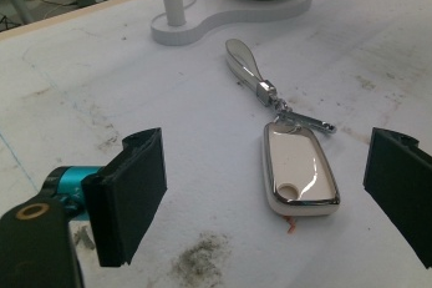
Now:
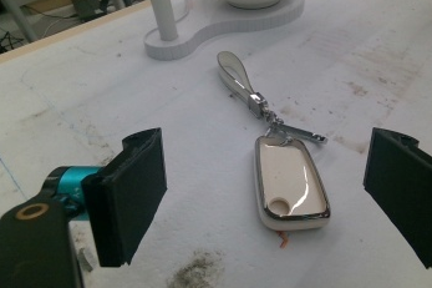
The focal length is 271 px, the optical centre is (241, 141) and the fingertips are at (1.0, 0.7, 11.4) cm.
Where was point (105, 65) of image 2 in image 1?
[109, 47]
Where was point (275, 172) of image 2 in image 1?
[284, 159]
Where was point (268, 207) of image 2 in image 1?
[277, 192]
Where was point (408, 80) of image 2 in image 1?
[416, 77]
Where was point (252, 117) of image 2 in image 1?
[260, 105]
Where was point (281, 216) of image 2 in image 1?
[290, 201]
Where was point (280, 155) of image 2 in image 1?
[289, 142]
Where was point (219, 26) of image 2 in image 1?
[227, 15]
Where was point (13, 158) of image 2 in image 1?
[13, 135]
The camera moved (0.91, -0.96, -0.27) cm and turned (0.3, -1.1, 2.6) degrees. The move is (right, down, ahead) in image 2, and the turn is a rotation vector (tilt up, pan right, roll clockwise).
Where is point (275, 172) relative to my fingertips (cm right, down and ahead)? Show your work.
Match in image 1: (284, 159)
Lens distortion: small
Corrected for the turn = (284, 159) rotated by (-0.3, 1.1, -2.6) degrees = (290, 158)
Shift in x = 290 - 275 = 15 px
Pixels from centre = 290 - 241 = 49 px
Depth = (focal length * move right - pixels from centre * move ahead) / shift = (271 * 0.91 - 49 * (-0.27)) / 15 = (246.61 - (-13.23)) / 15 = 259.84 / 15 = 17.3 cm
Right of the camera = (x - centre x) * depth / focal length = (275 - 241) * 17.3 / 271 = 2.2 cm
Down from the camera = (y - centre y) * depth / focal length = (172 - 141) * 17.3 / 271 = 2.0 cm
From the fingertips = (right, down, depth) - fingertips = (2.2, 2.0, 17.3) - (1.0, 0.7, 11.4) = (1.2, 1.3, 5.9) cm
Between the fingers? no
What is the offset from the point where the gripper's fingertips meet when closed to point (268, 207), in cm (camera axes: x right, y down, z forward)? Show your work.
Match in image 1: (277, 192)
Lens distortion: small
Corrected for the turn = (277, 192) rotated by (-0.3, 1.1, -2.6) degrees = (285, 192)
Shift in x = 285 - 268 = 17 px
Pixels from centre = 285 - 241 = 44 px
Depth = (focal length * move right - pixels from centre * move ahead) / shift = (271 * 0.91 - 44 * (-0.27)) / 17 = (246.61 - (-11.88)) / 17 = 258.49 / 17 = 15.2 cm
Right of the camera = (x - centre x) * depth / focal length = (268 - 241) * 15.2 / 271 = 1.5 cm
Down from the camera = (y - centre y) * depth / focal length = (207 - 141) * 15.2 / 271 = 3.7 cm
From the fingertips = (right, down, depth) - fingertips = (1.5, 3.7, 15.2) - (1.0, 0.7, 11.4) = (0.5, 3.0, 3.8) cm
Between the fingers? no
